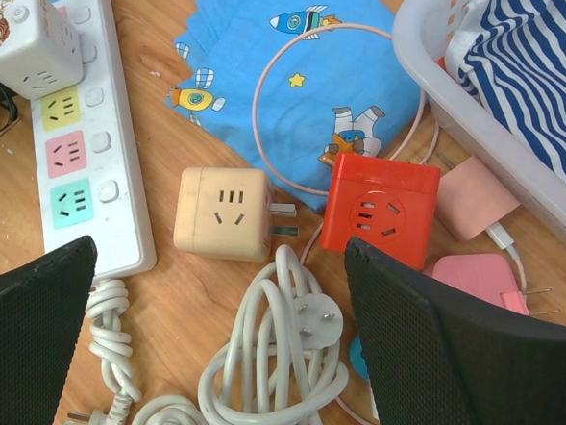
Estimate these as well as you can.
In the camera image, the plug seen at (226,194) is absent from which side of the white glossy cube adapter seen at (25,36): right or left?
left
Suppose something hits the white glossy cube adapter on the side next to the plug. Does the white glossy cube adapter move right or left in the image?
left
